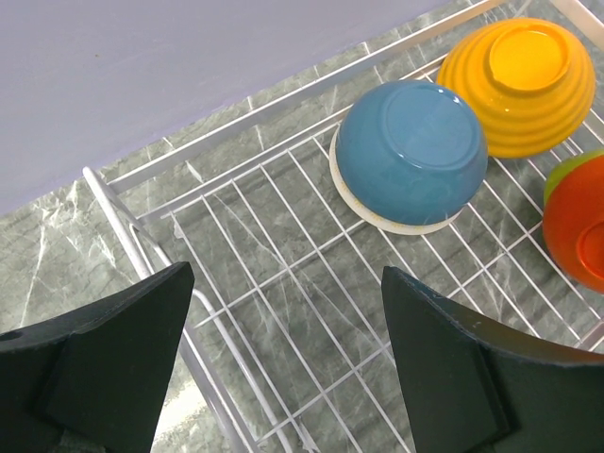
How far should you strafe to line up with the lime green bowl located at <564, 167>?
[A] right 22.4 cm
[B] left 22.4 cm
[A]
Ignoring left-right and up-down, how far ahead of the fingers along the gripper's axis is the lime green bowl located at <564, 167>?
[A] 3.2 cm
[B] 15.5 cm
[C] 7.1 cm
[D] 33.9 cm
[B]
